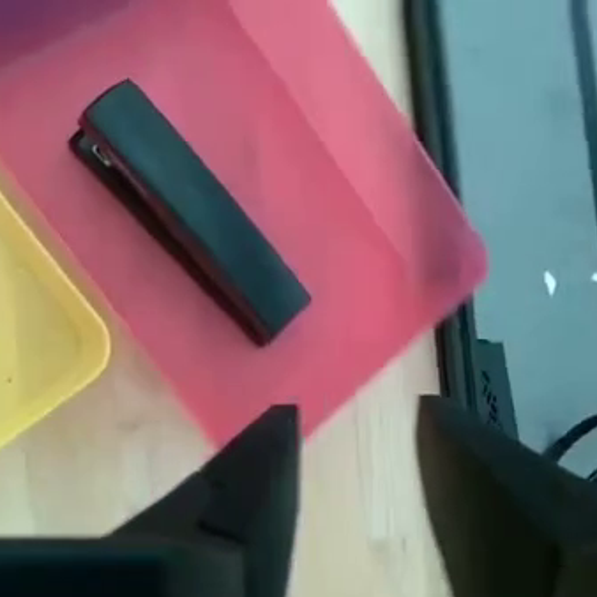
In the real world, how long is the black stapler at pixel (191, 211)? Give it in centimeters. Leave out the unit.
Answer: 14.1
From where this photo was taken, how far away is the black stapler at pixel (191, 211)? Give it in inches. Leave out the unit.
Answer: 11.0
